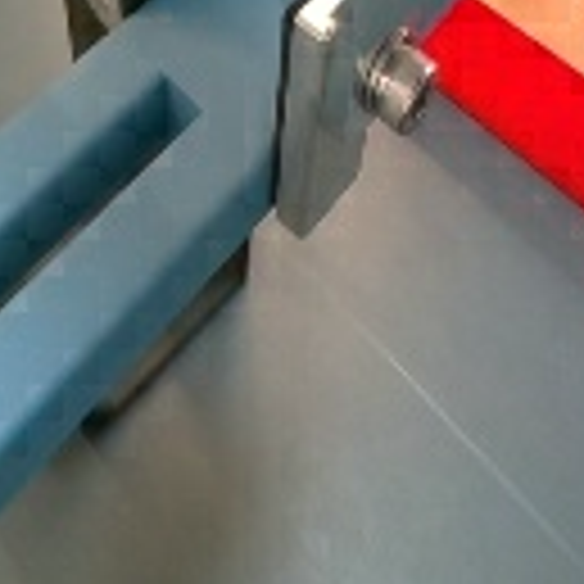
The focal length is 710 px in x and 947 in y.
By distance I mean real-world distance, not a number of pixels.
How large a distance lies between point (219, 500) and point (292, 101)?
0.583 ft

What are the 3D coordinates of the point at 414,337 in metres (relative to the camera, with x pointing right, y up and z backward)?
(0.052, -0.014, -0.319)

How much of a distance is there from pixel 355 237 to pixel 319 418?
0.07 m

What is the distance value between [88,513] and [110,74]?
0.17 metres

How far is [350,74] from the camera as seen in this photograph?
122 mm

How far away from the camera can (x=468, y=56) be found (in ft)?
1.20

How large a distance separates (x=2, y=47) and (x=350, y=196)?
0.653 ft

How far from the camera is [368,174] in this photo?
0.36 meters

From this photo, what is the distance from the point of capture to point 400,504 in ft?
0.94

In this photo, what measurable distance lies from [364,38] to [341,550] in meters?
0.19

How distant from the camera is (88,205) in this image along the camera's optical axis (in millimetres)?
137

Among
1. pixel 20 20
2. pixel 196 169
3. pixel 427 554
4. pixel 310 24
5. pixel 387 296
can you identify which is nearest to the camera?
pixel 310 24

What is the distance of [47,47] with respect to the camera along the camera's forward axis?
371mm

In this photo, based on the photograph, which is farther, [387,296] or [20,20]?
[20,20]

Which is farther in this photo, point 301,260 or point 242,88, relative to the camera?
point 301,260

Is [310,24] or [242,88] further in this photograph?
[242,88]

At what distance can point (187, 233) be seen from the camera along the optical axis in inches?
4.98

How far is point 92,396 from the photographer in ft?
0.40

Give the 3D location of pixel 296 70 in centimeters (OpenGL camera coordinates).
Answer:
(0.1, 2.8, -11.8)

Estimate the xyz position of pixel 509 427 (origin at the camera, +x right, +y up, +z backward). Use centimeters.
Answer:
(8.8, -4.1, -30.6)

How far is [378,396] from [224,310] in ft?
0.23

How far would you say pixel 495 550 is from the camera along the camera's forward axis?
0.925 feet

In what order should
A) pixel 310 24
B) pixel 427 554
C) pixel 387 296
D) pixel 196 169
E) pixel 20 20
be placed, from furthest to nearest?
pixel 20 20, pixel 387 296, pixel 427 554, pixel 196 169, pixel 310 24
